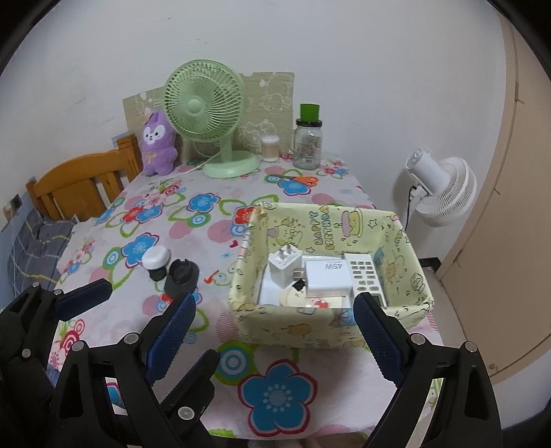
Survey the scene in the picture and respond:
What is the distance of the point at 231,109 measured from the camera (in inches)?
15.84

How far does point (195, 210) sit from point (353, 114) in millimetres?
576

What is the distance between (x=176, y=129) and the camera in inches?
17.96

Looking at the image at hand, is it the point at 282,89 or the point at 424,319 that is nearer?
the point at 424,319

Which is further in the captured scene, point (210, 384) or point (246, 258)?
point (246, 258)

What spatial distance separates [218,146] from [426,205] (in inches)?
29.77

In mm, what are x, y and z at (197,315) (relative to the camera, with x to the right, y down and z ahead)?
(-103, 106, 259)

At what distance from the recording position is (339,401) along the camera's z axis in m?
0.17

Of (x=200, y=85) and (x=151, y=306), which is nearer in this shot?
(x=151, y=306)

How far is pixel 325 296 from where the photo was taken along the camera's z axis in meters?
0.25

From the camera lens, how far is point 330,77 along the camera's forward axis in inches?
19.98

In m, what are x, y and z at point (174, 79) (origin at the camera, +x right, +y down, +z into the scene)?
(-0.229, -0.360, 0.349)

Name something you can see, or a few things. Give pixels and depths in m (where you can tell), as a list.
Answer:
- wooden chair (76,183)
- floral tablecloth (276,396): 0.181 m
- smaller white plug adapter (284,265): 0.256 m
- white fan (444,186): 0.530 m
- green lid (310,113): 0.478 m
- yellow box (331,324): 0.159 m

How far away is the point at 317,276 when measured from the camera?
25.1 centimetres

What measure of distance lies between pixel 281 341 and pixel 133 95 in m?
0.82

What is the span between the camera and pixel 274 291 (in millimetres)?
280

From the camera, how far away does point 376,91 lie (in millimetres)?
523

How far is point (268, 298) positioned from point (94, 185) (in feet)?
3.10
